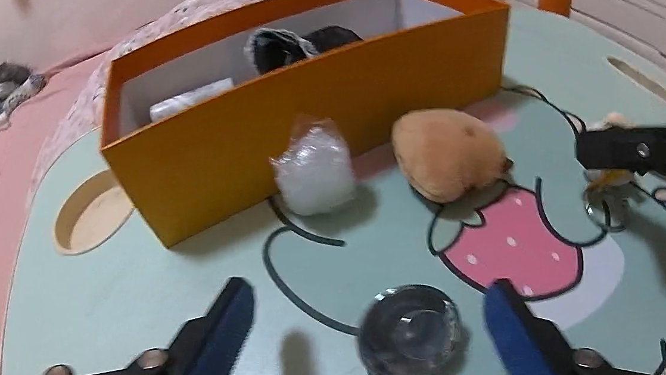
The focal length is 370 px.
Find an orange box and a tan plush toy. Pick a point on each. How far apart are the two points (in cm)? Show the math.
Orange box: at (191, 169), depth: about 15.3 cm
Tan plush toy: at (446, 152), depth: about 16.5 cm
Difference across the image: about 11.6 cm
Depth difference = 16.5 - 15.3 = 1.2 cm
Straight-line distance = sqrt(difference across the image^2 + depth difference^2) = sqrt(11.6^2 + 1.2^2) = 11.7 cm
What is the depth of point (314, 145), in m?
0.16
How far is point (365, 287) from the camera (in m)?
0.15
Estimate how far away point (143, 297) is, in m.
0.15
